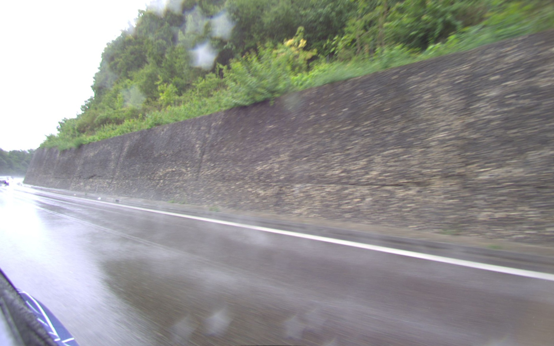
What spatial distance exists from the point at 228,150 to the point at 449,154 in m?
7.67

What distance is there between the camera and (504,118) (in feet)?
19.2

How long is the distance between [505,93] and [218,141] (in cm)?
947

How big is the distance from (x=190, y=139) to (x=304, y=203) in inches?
302

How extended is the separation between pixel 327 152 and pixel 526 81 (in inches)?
177

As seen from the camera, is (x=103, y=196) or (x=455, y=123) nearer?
(x=455, y=123)

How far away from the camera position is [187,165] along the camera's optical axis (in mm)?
13308

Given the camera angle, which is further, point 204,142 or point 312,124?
point 204,142

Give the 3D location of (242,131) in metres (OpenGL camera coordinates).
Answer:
(-1.18, 1.56, -11.28)

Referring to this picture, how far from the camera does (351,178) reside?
7733 millimetres

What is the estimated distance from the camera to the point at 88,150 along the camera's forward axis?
25092 mm

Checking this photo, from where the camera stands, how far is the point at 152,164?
1581cm

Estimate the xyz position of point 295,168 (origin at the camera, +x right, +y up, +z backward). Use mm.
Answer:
(708, 97, -9021)

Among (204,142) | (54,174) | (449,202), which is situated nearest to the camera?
(449,202)

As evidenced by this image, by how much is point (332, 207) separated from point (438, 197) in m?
2.56

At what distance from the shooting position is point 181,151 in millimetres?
14014

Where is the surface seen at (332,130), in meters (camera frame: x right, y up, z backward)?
(1.79, 1.19, -8.55)

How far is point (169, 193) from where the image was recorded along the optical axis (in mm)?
13707

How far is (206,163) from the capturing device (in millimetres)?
12341

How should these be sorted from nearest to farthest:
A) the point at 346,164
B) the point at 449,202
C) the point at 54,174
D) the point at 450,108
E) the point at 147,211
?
1. the point at 449,202
2. the point at 450,108
3. the point at 346,164
4. the point at 147,211
5. the point at 54,174

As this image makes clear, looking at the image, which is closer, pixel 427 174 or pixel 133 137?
pixel 427 174

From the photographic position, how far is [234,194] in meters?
10.5

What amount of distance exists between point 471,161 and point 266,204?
5.68m
